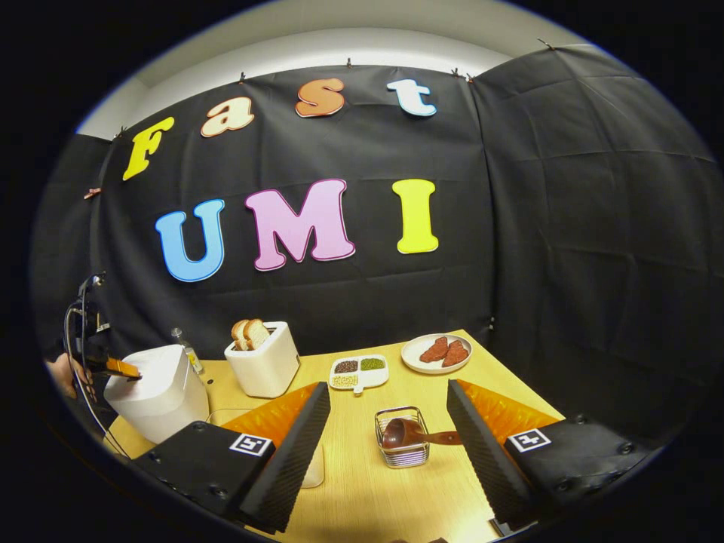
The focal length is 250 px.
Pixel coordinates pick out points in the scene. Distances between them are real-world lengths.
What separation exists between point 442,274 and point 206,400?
928 millimetres

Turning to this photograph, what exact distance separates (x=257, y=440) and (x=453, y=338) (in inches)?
27.30

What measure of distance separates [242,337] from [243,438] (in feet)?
1.800

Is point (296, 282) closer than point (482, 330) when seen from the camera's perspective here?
Yes

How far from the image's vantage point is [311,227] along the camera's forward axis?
0.826 metres

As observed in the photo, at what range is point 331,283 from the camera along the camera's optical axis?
0.856m

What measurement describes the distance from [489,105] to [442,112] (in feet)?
0.852

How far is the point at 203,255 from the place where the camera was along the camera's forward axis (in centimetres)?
76.9

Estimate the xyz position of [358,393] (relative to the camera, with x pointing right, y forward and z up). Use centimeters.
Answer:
(-1.4, 50.9, -32.4)

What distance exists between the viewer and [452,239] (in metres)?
0.902

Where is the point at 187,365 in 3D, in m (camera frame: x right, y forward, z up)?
(-0.430, 0.431, -0.248)

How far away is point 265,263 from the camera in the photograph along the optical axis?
0.818 m

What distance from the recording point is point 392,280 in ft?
2.899

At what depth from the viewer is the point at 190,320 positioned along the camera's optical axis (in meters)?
0.770

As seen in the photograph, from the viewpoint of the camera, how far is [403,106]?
2.739ft

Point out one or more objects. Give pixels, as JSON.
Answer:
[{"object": "wire chopstick holder", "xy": [401, 440]}, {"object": "rice cooker", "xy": [155, 389]}]

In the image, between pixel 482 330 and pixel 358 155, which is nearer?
pixel 358 155

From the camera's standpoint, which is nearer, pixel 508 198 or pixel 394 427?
pixel 394 427
